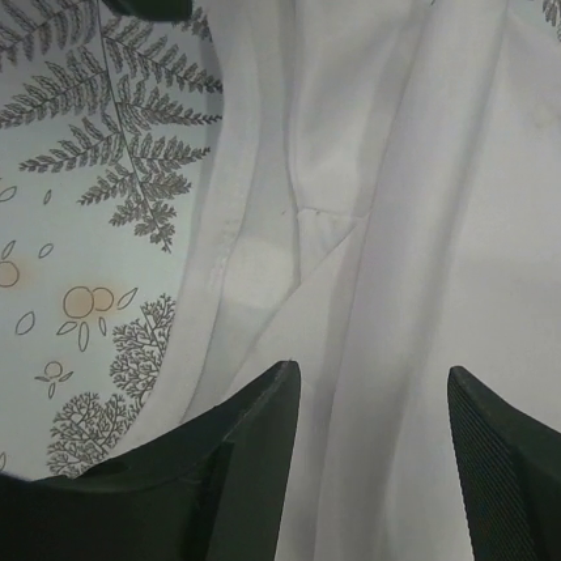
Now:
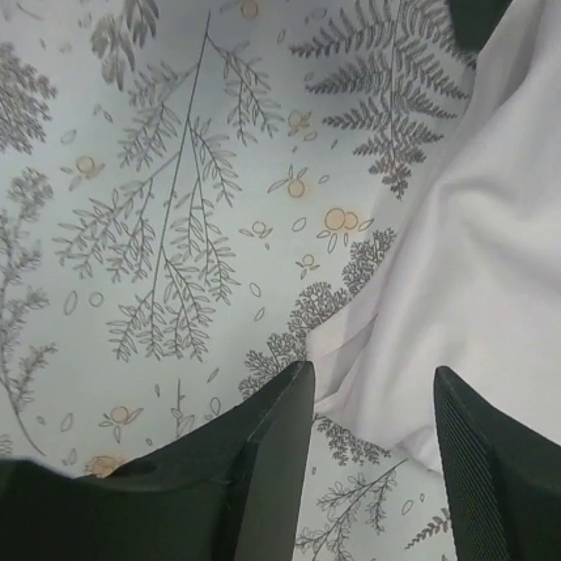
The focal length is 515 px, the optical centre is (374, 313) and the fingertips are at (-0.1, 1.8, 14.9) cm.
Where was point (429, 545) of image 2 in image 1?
out of view
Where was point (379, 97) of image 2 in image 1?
[100, 115]
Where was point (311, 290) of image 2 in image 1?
[71, 410]
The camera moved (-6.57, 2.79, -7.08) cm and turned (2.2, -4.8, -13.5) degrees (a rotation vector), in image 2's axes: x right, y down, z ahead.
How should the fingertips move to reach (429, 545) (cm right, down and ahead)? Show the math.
Same point in image 1: out of view, so can't triangulate
Estimated depth ≈ 27.1 cm
Right of the camera = (x - centre x) · depth / focal length = (429 - 374) · 27.1 / 515 = 2.9 cm
Down from the camera = (y - centre y) · depth / focal length = (545 - 313) · 27.1 / 515 = 12.2 cm
Offset = (right, down, depth) - fingertips = (2.9, 12.2, 27.1) - (-0.1, 1.8, 14.9) = (3.0, 10.4, 12.2) cm
Between the fingers? no
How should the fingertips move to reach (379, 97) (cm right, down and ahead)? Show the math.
Same point in image 1: (100, 115)
Lens distortion: small
Without the rotation = (100, 115) rotated by (-2.2, 4.8, 13.5) degrees = (204, 93)
Parallax in x = 204 - 379 = -175 px
Pixels from centre = 204 - 374 = -170 px
Depth = (focal length · move right - pixels from centre · move ahead) / parallax = (515 · (-6.57) - (-170) · (-7.08)) / (-175) = (-3383.55 - 1203.6) / (-175) = -4587.15 / (-175) = 26.2 cm
Right of the camera = (x - centre x) · depth / focal length = (379 - 374) · 26.2 / 515 = 0.3 cm
Down from the camera = (y - centre y) · depth / focal length = (97 - 313) · 26.2 / 515 = -11.0 cm
Offset = (right, down, depth) - fingertips = (0.3, -11.0, 26.2) - (-0.1, 1.8, 14.9) = (0.4, -12.8, 11.3) cm
Between the fingers? no
